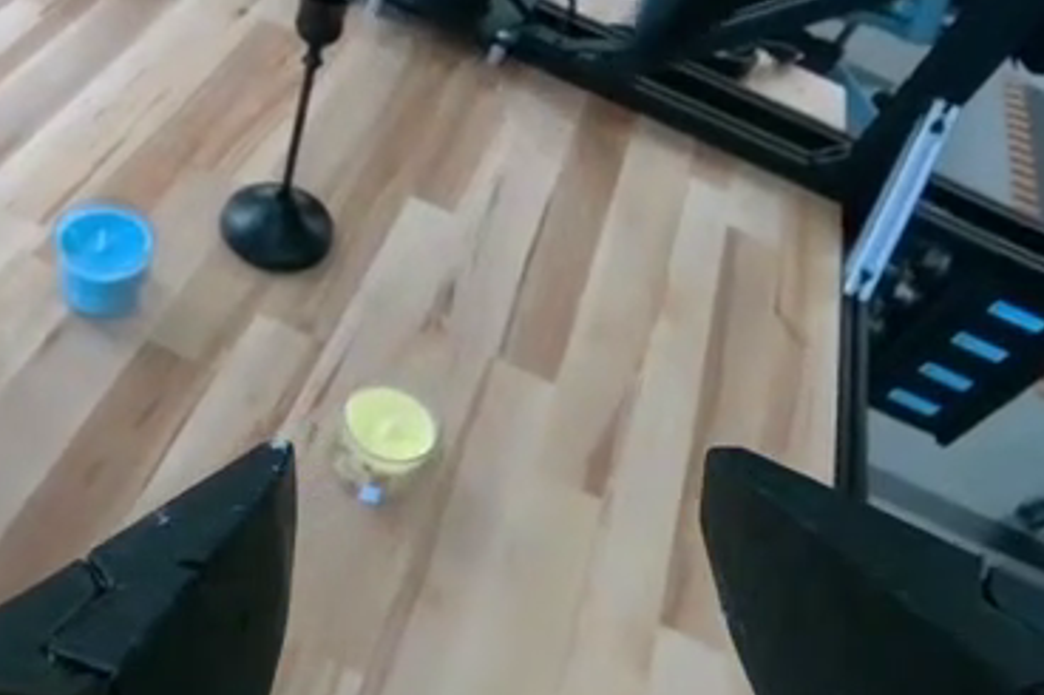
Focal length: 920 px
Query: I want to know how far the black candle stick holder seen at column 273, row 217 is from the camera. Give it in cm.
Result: The depth is 55.9 cm.
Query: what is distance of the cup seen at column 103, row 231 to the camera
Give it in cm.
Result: It's roughly 49.4 cm from the lens.
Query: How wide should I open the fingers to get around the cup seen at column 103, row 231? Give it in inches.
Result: Just about 1.8 in.
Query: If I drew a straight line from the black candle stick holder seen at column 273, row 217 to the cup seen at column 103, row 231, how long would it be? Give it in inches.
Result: About 4.2 in, straight-line.
